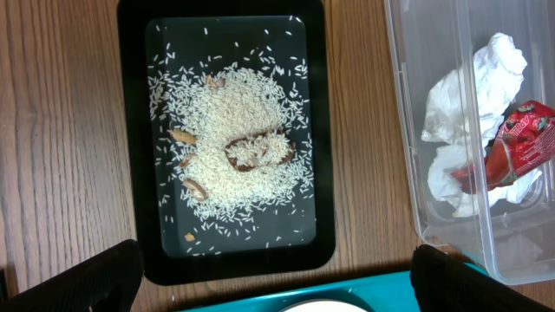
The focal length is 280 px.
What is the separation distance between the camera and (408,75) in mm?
314

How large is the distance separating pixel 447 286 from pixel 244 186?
0.241 meters

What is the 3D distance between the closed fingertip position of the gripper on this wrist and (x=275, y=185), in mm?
212

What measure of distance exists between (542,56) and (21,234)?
603mm

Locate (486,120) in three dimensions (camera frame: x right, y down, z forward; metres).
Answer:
(0.225, -0.040, 0.302)

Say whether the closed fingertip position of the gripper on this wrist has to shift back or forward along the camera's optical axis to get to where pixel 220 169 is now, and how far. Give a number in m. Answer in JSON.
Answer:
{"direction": "forward", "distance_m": 0.203}

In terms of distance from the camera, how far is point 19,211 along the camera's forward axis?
274mm

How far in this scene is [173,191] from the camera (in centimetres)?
29.4

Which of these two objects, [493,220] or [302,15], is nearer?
[302,15]

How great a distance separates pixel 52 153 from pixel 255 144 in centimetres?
20.1

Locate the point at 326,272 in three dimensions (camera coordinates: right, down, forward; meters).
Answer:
(0.054, 0.131, 0.319)

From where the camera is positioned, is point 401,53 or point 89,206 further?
point 401,53

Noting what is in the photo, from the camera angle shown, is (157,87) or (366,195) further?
(366,195)

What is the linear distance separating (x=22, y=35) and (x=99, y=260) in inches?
12.35

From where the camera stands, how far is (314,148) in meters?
0.311

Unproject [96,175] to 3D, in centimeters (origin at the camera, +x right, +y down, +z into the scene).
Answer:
(-18.4, 1.8, 28.2)

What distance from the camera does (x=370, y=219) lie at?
0.323 meters

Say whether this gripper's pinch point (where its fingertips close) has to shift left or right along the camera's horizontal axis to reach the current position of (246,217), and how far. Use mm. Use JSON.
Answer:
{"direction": "left", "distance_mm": 34}

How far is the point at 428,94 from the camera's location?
0.954ft

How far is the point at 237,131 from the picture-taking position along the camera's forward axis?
0.299m

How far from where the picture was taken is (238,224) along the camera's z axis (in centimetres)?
30.4

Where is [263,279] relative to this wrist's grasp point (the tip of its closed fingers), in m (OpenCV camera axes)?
(-0.016, 0.101, 0.214)

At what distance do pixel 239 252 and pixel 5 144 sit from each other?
0.253 meters

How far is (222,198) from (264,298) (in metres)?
0.117

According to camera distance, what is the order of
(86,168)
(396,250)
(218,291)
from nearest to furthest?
(86,168)
(218,291)
(396,250)

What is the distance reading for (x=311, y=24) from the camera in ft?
0.998

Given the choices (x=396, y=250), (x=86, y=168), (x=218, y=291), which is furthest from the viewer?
(x=396, y=250)
